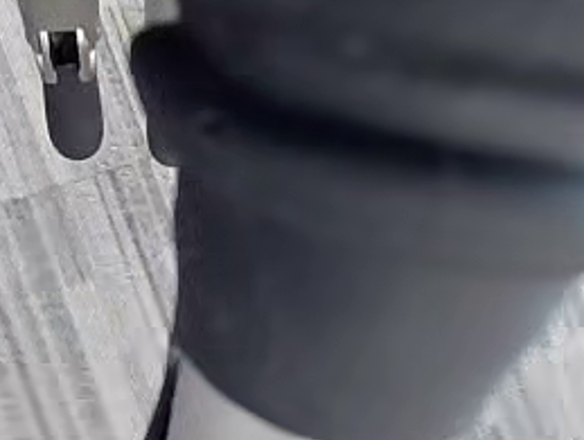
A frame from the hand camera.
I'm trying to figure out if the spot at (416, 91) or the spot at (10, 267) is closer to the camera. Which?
The spot at (416, 91) is nearer.
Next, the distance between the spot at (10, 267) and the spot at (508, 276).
I get 526mm.
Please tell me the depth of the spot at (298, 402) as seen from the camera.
Roughly 69mm from the viewpoint.
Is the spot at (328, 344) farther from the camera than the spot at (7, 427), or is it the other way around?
The spot at (7, 427).
